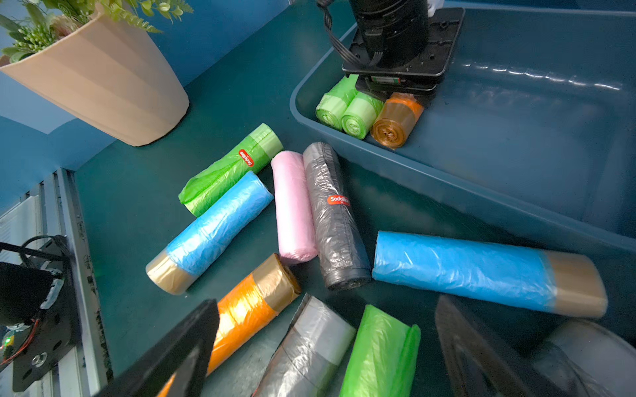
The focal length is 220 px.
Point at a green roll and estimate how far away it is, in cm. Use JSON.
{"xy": [257, 149], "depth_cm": 31.3}
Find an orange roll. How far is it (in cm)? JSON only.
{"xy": [268, 290], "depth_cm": 20.7}
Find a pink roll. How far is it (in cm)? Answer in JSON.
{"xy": [294, 221], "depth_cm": 24.3}
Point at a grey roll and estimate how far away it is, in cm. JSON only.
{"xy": [345, 266], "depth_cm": 19.5}
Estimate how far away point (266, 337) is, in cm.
22.4
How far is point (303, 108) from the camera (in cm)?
30.4
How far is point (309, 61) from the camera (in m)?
0.471
